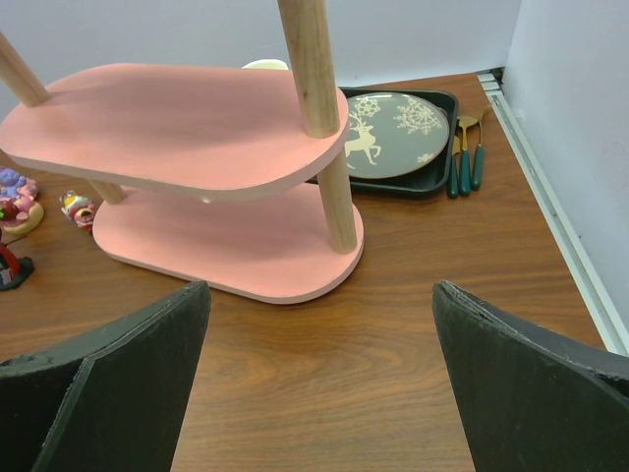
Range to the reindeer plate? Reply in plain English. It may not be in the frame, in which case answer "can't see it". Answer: I'd estimate 59.7 cm.
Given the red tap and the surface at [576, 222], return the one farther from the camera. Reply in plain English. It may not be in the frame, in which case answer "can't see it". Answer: can't see it
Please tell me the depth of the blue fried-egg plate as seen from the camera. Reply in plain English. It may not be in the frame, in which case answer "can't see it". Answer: can't see it
